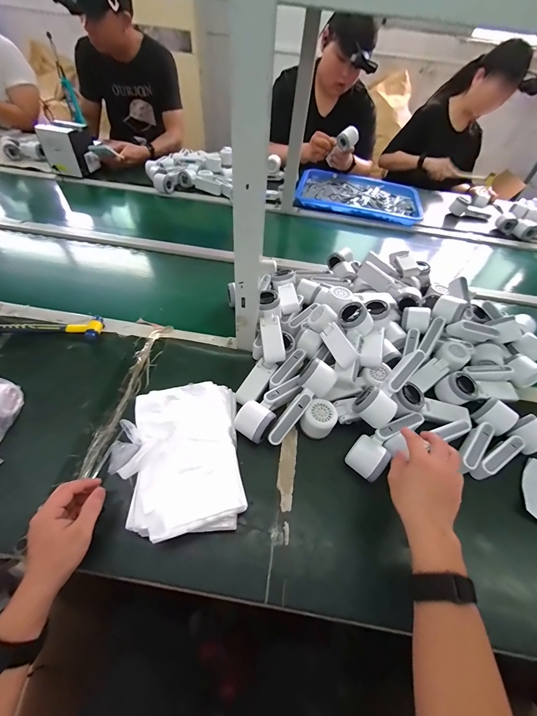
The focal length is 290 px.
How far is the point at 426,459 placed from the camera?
1.229 feet

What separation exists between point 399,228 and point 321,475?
0.974 m

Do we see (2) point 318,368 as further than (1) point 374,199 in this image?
No

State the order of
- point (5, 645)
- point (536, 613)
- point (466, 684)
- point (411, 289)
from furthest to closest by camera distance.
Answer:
point (411, 289), point (536, 613), point (5, 645), point (466, 684)

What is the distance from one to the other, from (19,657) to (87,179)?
4.398 ft

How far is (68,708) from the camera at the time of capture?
17.51 inches

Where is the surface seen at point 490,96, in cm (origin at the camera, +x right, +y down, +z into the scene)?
(96.6, -113.8, 126.5)

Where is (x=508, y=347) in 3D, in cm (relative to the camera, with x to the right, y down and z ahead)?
(54.4, -2.3, 66.2)

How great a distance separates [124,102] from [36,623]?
177.0cm

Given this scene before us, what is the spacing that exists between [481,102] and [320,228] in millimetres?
987

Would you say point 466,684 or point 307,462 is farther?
point 307,462

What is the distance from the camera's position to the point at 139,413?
1.557 ft

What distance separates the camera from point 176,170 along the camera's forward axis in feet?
3.647

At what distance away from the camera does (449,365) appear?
1.971ft

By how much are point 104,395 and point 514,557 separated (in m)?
0.746

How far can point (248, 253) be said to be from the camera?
0.469m

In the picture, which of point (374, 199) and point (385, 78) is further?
point (385, 78)

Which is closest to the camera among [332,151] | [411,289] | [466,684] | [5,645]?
[466,684]

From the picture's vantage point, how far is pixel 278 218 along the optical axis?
3.588 ft

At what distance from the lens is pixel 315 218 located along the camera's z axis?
1.087m

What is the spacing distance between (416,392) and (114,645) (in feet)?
2.270

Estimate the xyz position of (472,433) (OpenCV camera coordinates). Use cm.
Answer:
(36.6, 13.5, 52.2)

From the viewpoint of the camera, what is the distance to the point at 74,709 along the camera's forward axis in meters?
0.444
